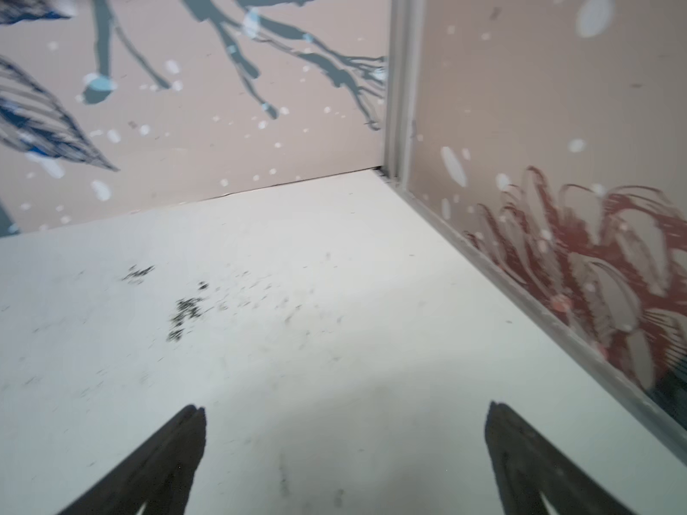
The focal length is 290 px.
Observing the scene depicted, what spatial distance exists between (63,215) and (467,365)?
55.2cm

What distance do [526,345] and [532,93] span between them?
0.717ft

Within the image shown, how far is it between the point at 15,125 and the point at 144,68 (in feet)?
0.553

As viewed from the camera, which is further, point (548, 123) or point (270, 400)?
point (548, 123)

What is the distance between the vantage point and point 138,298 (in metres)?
0.282

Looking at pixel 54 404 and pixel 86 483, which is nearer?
pixel 86 483

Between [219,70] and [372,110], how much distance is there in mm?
233

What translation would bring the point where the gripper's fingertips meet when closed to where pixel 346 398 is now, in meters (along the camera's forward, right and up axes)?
(0.109, 0.002, -0.044)

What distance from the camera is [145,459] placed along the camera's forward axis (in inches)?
2.77

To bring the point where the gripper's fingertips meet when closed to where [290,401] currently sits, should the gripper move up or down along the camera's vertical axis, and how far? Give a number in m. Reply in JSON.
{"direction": "down", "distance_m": 0.045}

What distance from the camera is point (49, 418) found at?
0.199 m

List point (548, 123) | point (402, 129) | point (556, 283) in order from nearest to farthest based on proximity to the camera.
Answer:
point (548, 123) < point (556, 283) < point (402, 129)

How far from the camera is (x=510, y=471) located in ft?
0.270

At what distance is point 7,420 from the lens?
7.85 inches

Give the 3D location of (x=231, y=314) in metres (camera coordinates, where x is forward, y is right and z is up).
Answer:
(0.265, -0.101, -0.049)

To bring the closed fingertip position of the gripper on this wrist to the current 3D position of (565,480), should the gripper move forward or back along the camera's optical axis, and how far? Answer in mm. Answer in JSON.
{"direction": "back", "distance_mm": 31}

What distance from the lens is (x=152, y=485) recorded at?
0.071 metres

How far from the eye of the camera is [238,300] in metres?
0.278

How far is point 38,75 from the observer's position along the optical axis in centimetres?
34.2

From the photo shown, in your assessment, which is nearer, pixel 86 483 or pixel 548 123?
pixel 86 483

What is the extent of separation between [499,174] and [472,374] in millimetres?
223

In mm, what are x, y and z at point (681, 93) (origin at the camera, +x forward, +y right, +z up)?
(178, 213, 97)

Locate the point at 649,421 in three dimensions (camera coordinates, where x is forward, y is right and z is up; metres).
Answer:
(0.198, 0.212, -0.106)

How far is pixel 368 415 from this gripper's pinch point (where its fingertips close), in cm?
11.3

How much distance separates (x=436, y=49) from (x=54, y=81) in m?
0.481

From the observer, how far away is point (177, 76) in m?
0.382

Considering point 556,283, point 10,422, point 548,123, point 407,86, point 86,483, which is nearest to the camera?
point 86,483
